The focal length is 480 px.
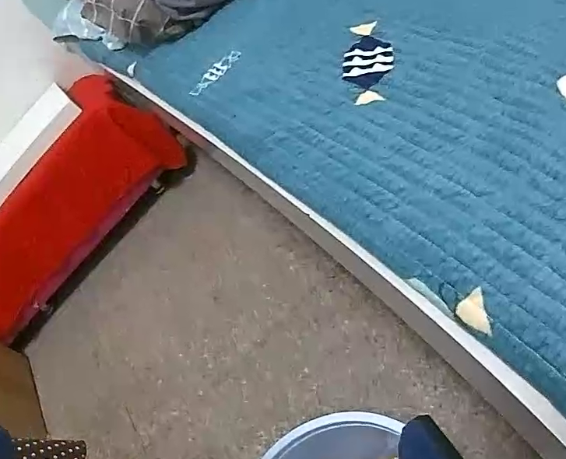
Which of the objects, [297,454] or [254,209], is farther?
[254,209]

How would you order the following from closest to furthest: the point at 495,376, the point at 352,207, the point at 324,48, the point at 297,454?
the point at 495,376 → the point at 352,207 → the point at 297,454 → the point at 324,48

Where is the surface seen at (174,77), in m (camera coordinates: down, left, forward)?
(-0.260, 0.174, 0.768)

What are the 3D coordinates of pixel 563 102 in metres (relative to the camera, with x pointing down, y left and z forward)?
(-0.120, -0.256, 0.371)

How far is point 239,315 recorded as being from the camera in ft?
3.24

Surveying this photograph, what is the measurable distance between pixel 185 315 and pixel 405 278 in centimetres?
76.7

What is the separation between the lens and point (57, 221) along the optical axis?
1171mm

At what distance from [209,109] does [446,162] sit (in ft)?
1.22

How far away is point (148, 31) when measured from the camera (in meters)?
0.81

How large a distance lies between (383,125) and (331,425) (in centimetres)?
32.2

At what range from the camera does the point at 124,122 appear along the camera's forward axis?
1.16 metres

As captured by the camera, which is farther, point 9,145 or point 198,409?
point 9,145

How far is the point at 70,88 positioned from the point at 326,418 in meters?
1.21

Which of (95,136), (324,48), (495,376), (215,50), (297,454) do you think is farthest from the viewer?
(95,136)

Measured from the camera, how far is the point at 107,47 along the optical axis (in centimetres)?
105.1

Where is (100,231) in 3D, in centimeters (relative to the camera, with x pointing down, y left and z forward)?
(-0.1, 50.3, 126.2)

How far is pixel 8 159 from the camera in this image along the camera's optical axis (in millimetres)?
1143

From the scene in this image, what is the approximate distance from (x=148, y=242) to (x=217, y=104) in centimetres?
72.4

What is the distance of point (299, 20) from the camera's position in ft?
2.20

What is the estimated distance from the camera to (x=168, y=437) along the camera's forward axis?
892mm

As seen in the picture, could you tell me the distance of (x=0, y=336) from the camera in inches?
47.38

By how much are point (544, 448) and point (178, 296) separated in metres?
0.91

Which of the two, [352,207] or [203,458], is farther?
[203,458]
